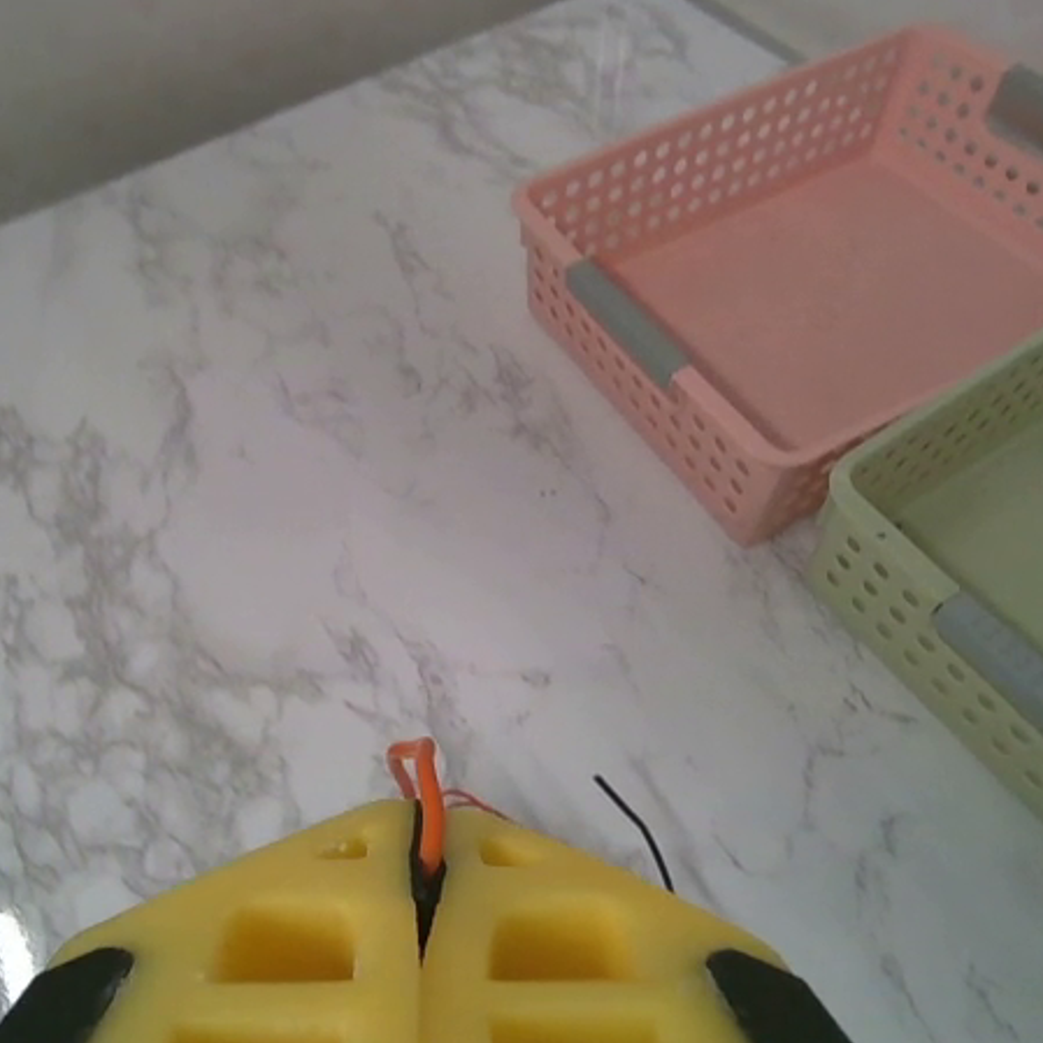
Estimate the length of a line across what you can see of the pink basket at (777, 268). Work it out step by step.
Actual size ≈ 29.6 cm
Edge pixels: (606, 395), (1035, 75)
Size in the image = √((1035 - 606)² + (395 - 75)²) = 535 px
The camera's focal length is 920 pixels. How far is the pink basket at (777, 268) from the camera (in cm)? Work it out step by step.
Depth = focal length · actual size / size in the image = 920 · 29.6 / 535 = 50.9 cm
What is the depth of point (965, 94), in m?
0.521
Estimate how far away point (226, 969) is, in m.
0.069
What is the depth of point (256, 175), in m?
0.628
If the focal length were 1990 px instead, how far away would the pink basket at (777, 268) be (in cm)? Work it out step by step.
Depth = focal length · actual size / size in the image = 1990 · 29.6 / 535 = 110.1 cm
